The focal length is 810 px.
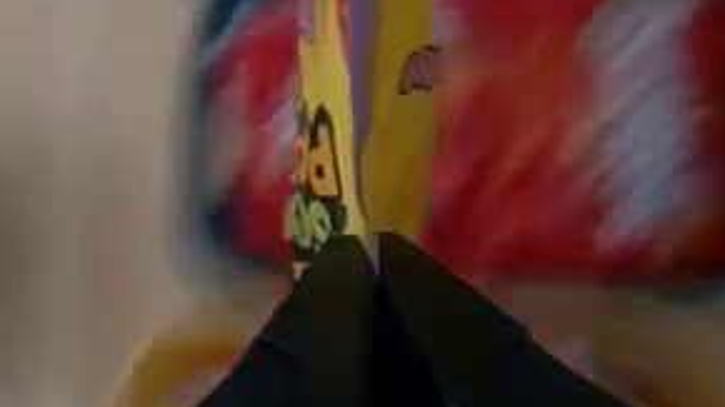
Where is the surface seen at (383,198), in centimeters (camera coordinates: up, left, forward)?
(0.1, -0.3, 11.0)

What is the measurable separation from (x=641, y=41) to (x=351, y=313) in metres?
0.143

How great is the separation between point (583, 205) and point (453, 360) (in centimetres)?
12.7

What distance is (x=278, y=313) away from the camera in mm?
81

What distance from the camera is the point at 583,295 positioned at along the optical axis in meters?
0.201

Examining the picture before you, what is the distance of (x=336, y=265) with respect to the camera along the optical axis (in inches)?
3.73

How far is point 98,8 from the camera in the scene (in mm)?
331

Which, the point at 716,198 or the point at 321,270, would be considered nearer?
the point at 321,270

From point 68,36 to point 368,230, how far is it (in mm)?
273

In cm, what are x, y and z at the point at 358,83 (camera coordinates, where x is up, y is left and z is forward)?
(1.6, 0.1, 11.0)

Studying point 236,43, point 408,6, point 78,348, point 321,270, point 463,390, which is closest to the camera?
point 463,390

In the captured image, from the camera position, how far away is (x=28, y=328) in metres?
0.312

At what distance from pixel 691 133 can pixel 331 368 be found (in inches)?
5.85

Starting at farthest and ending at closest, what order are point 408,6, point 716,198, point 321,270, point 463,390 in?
point 716,198
point 408,6
point 321,270
point 463,390

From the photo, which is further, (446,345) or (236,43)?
(236,43)

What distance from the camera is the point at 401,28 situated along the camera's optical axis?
115 millimetres

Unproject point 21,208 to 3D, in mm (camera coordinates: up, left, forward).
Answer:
(-2, 142, 325)

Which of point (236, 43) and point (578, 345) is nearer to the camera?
point (578, 345)

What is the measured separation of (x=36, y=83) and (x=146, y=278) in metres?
0.109

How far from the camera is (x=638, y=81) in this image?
19.5 centimetres

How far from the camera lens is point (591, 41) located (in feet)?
0.653

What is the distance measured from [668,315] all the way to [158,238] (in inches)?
6.83

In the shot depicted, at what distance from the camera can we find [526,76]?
199 mm
